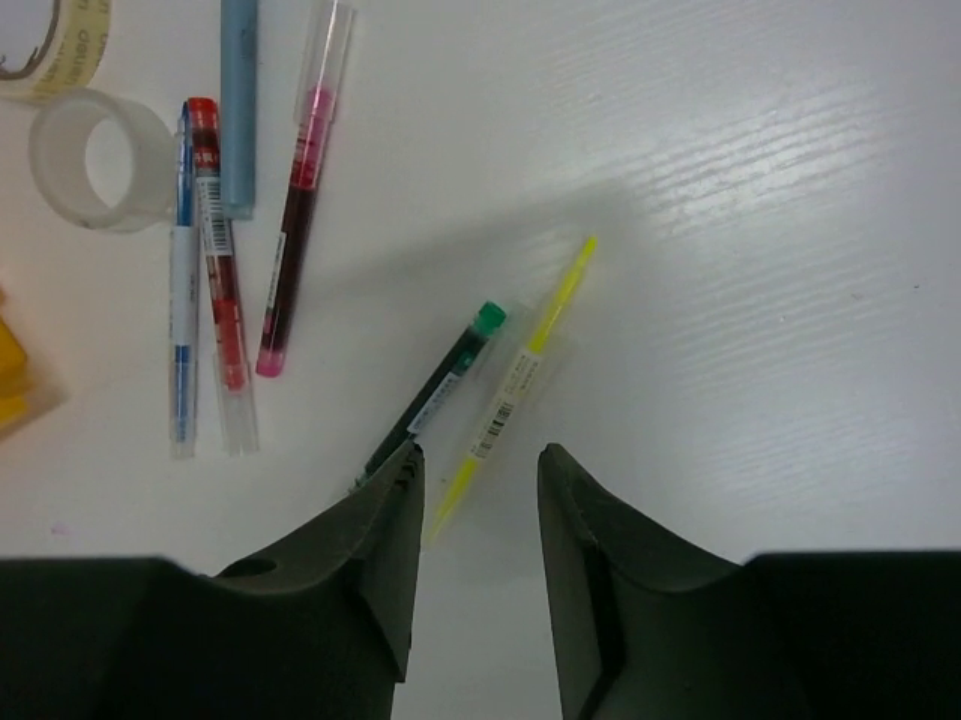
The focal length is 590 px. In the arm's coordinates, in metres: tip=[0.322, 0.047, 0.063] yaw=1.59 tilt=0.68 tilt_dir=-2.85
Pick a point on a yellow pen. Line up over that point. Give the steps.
Yellow pen: pixel (518, 383)
Where the gripper would land: (524, 389)
Offset right in the image ~ -0.002 m
Offset up in the image ~ 0.002 m
Image right, in the arm's axes = (cos(yaw), sin(yaw)) = (cos(1.59), sin(1.59)) = (-0.019, 1.000)
Image up, in the arm's axes = (-sin(yaw), cos(yaw)) = (-1.000, -0.019)
Move = offset right * image right + offset up * image up = -0.002 * (-0.019, 1.000) + 0.002 * (-1.000, -0.019) = (-0.002, -0.002) m
Target = tip + move = (0.322, 0.047) + (-0.002, -0.002) = (0.320, 0.045) m
Distance to move = sqrt((-0.002)**2 + (-0.002)**2) = 0.003 m
Lined up before moving (within 0.02 m)? 0.003 < 0.02, so yes
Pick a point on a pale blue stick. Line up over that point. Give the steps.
Pale blue stick: pixel (237, 105)
Where the gripper would land: (524, 389)
Offset right in the image ~ -0.103 m
Offset up in the image ~ 0.103 m
Image right, in the arm's axes = (cos(yaw), sin(yaw)) = (cos(1.59), sin(1.59)) = (-0.019, 1.000)
Image up, in the arm's axes = (-sin(yaw), cos(yaw)) = (-1.000, -0.019)
Move = offset right * image right + offset up * image up = -0.103 * (-0.019, 1.000) + 0.103 * (-1.000, -0.019) = (-0.101, -0.105) m
Target = tip + move = (0.322, 0.047) + (-0.101, -0.105) = (0.221, -0.058) m
Distance to move = sqrt((-0.101)**2 + (-0.105)**2) = 0.146 m
Lined up before moving (within 0.02 m)? 0.146 >= 0.02, so no
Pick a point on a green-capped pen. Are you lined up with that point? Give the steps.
Green-capped pen: pixel (436, 393)
Where the gripper would land: (524, 389)
Offset right in the image ~ -0.032 m
Offset up in the image ~ -0.002 m
Image right, in the arm's axes = (cos(yaw), sin(yaw)) = (cos(1.59), sin(1.59)) = (-0.019, 1.000)
Image up, in the arm's axes = (-sin(yaw), cos(yaw)) = (-1.000, -0.019)
Move = offset right * image right + offset up * image up = -0.032 * (-0.019, 1.000) + (-0.002) * (-1.000, -0.019) = (0.003, -0.032) m
Target = tip + move = (0.322, 0.047) + (0.003, -0.032) = (0.325, 0.015) m
Distance to move = sqrt(0.003**2 + (-0.032)**2) = 0.032 m
Lined up (within 0.02 m)? 0.032 >= 0.02, so no
